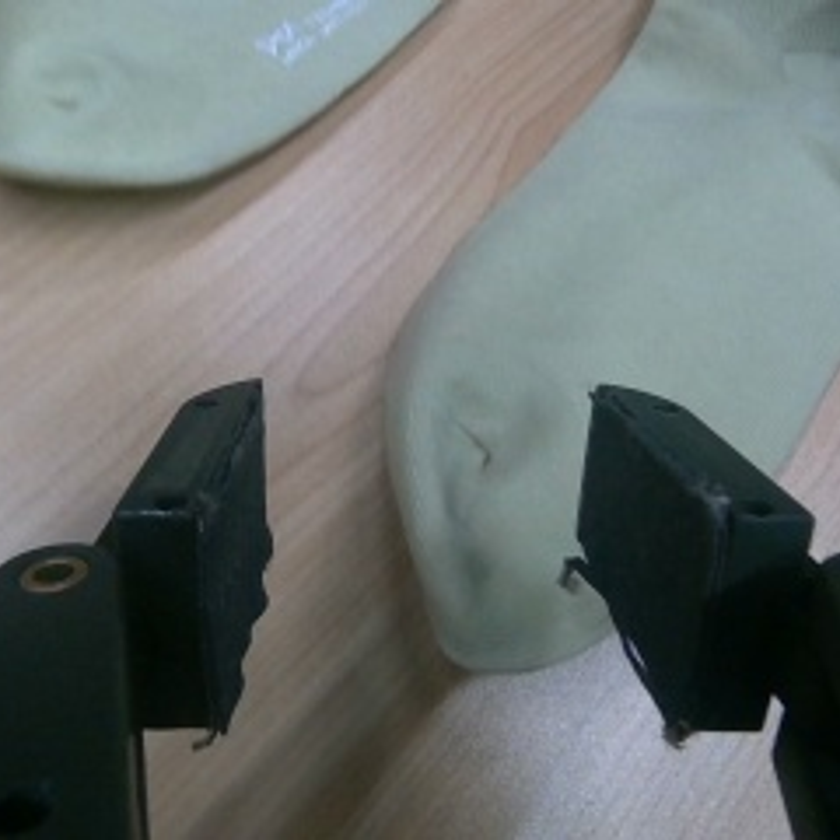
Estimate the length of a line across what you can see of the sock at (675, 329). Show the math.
True size ~ 7.3 cm
Opposite edges: (523, 186), (793, 440)
Size in pixels = sqrt((793 - 523)**2 + (440 - 186)**2) = 371 px
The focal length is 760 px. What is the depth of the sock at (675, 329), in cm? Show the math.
Distance from the camera = focal length * true size / size in pixels = 760 * 7.3 / 371 = 15.0 cm
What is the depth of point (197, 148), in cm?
15.3
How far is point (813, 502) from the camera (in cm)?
13.9
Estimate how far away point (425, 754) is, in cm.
11.4
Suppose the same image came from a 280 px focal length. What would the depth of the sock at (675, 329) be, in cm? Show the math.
Distance from the camera = focal length * true size / size in pixels = 280 * 7.3 / 371 = 5.5 cm
